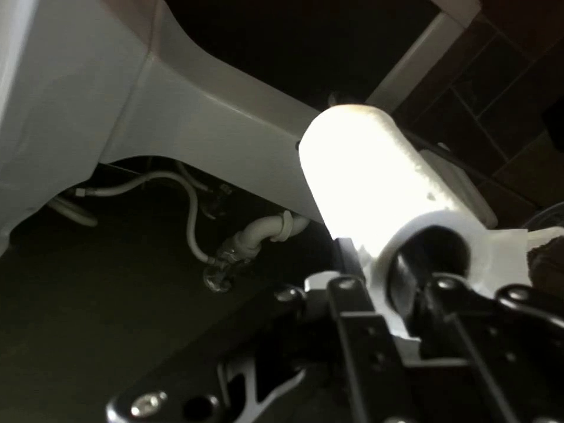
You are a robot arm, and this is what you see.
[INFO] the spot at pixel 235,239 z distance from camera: 81.6 cm
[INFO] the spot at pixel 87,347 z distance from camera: 58.2 cm
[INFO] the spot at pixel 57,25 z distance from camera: 34.6 cm
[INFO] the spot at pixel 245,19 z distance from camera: 103.7 cm
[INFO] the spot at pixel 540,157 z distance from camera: 81.0 cm
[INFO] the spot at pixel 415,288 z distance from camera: 13.9 cm
